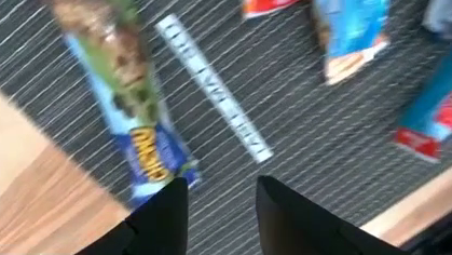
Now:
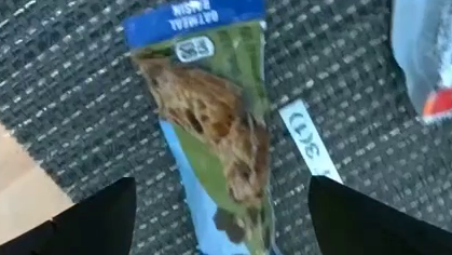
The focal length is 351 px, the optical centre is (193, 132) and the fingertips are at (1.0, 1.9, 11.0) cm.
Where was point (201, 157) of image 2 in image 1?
[94, 56]
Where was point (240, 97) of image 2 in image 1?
[114, 9]
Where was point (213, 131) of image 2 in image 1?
[98, 34]
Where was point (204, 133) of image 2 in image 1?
[93, 37]
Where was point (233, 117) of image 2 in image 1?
[110, 22]
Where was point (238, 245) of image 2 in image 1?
[133, 120]
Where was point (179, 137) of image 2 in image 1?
[78, 43]
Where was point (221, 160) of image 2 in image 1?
[108, 56]
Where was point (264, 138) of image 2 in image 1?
[137, 37]
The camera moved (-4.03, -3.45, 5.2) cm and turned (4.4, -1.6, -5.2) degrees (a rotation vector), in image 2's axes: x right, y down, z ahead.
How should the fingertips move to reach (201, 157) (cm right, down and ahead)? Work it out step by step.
Match in image 1: (94, 56)
Lens distortion: small
With the camera's turn undone = (94, 56) rotated by (-4.4, 1.6, 5.2) degrees = (112, 76)
Disparity in x = 112 - 201 = -89 px
Pixels from centre = 112 - 193 = -81 px
Depth = (focal length * move right - pixels from centre * move ahead) / disparity = (351 * (-4.03) - (-81) * 5.2) / (-89) = (-1414.53 - (-421.2)) / (-89) = -993.33 / (-89) = 11.2 cm
Right of the camera = (x - centre x) * depth / focal length = (201 - 193) * 11.2 / 351 = 0.3 cm
Down from the camera = (y - centre y) * depth / focal length = (157 - 132) * 11.2 / 351 = 0.8 cm
Offset = (right, down, depth) - fingertips = (0.3, 0.8, 11.2) - (1.0, 1.9, 11.0) = (-0.7, -1.1, 0.2) cm
Would the fingertips close on that exact spot? maybe
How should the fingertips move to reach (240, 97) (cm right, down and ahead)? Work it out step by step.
Match in image 1: (114, 9)
Lens distortion: small
With the camera's turn undone = (114, 9) rotated by (-4.4, 1.6, 5.2) degrees = (136, 33)
Disparity in x = 136 - 240 = -104 px
Pixels from centre = 136 - 193 = -57 px
Depth = (focal length * move right - pixels from centre * move ahead) / disparity = (351 * (-4.03) - (-57) * 5.2) / (-104) = (-1414.53 - (-296.4)) / (-104) = -1118.13 / (-104) = 10.8 cm
Right of the camera = (x - centre x) * depth / focal length = (240 - 193) * 10.8 / 351 = 1.4 cm
Down from the camera = (y - centre y) * depth / focal length = (97 - 132) * 10.8 / 351 = -1.1 cm
Offset = (right, down, depth) - fingertips = (1.4, -1.1, 10.8) - (1.0, 1.9, 11.0) = (0.4, -3.0, -0.2) cm
Would the fingertips close on that exact spot? no
